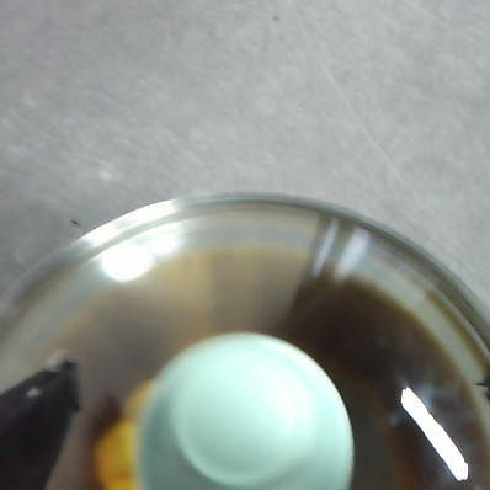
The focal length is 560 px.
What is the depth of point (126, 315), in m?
0.16
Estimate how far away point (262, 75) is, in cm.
40.8
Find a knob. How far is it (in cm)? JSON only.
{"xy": [248, 438], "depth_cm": 10.6}
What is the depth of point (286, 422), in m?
0.11
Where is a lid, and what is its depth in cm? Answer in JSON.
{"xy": [374, 315], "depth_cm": 16.4}
